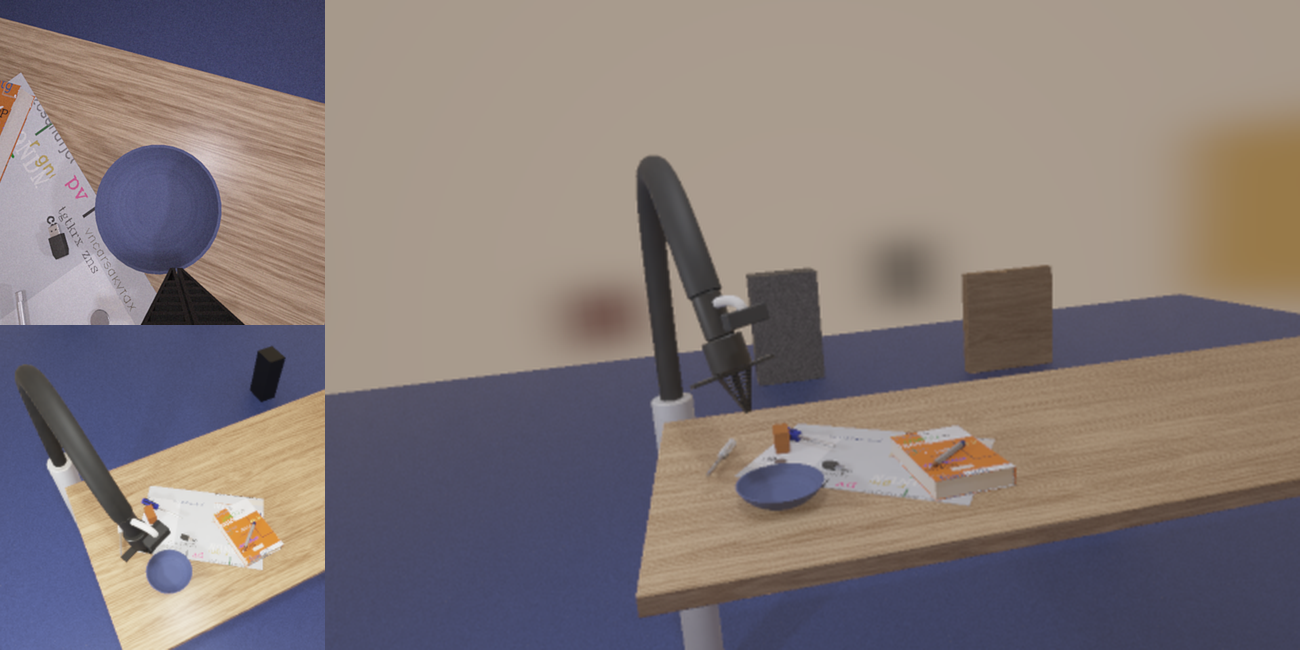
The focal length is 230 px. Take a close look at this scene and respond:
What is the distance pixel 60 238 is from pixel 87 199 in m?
0.051

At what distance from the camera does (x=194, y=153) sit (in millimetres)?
266

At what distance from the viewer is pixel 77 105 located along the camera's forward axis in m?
0.290

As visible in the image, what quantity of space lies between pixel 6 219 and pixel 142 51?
108.2cm

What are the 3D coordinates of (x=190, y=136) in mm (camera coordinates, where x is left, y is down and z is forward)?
(-32, -31, 270)

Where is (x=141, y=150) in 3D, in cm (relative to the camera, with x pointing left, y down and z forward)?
(2.2, -1.2, 24.2)

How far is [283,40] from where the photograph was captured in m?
1.091

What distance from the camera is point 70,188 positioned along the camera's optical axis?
27.0cm

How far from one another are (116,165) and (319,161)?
219mm

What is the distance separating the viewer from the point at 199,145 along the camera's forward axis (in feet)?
0.876

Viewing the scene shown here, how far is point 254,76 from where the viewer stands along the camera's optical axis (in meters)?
1.071

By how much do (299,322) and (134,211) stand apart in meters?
0.194

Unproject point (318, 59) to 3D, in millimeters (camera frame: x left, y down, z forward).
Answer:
(-703, -465, 1060)

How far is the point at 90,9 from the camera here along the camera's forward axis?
1.218 metres

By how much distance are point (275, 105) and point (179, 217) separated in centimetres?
16.9

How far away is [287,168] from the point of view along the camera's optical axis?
255 millimetres

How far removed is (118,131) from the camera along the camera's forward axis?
0.279 m
